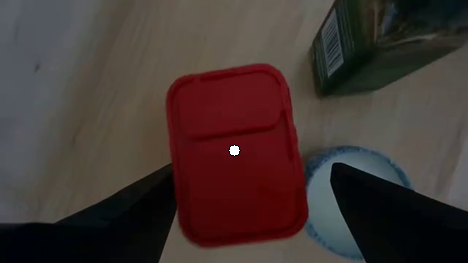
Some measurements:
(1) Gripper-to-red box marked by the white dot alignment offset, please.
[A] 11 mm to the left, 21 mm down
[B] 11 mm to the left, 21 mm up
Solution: B
